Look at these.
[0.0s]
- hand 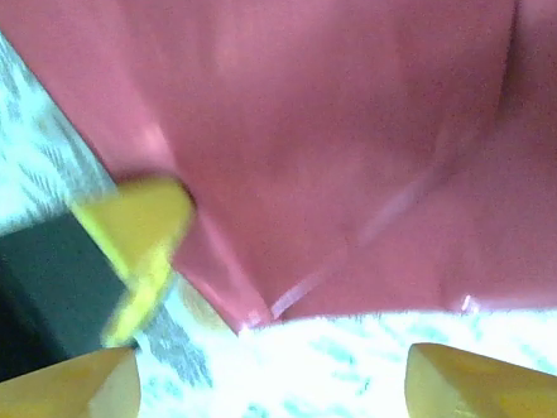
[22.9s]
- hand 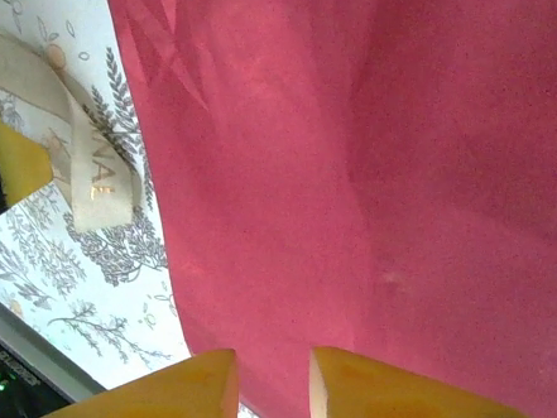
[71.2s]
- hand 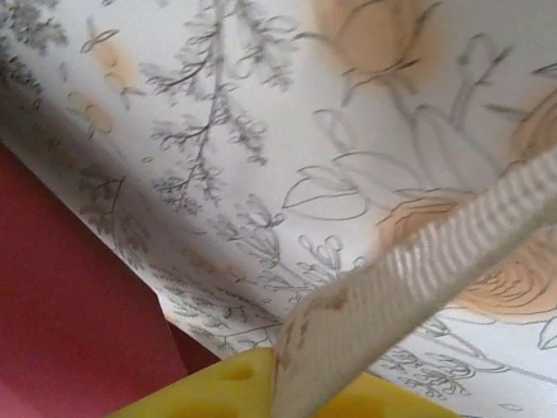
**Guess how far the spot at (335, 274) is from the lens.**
around 5.4 inches

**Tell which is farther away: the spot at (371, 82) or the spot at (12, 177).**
the spot at (12, 177)

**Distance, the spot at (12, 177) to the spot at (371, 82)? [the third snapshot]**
around 5.0 inches

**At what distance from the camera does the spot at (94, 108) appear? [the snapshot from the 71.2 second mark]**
around 5.3 inches

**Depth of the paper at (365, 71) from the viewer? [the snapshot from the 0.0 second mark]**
around 5.8 inches

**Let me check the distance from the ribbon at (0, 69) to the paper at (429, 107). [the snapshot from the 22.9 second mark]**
around 7.8 inches

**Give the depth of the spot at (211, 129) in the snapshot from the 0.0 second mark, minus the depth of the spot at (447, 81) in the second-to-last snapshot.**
2.8 inches

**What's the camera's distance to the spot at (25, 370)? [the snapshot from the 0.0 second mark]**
around 6.7 inches

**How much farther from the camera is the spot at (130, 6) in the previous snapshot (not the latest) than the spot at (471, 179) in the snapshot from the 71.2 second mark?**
3.4 inches

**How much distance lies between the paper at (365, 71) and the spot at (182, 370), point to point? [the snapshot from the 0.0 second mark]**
around 9.3 inches

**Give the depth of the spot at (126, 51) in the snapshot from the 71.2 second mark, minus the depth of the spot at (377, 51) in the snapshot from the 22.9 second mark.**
-1.1 inches

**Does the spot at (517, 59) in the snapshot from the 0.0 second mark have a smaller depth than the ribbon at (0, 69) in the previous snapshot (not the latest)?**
yes

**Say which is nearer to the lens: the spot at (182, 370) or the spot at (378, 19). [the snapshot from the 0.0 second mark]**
the spot at (378, 19)

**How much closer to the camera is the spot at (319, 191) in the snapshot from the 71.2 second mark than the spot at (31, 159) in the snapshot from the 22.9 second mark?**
3.3 inches

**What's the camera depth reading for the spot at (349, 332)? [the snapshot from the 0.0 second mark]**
around 8.1 inches

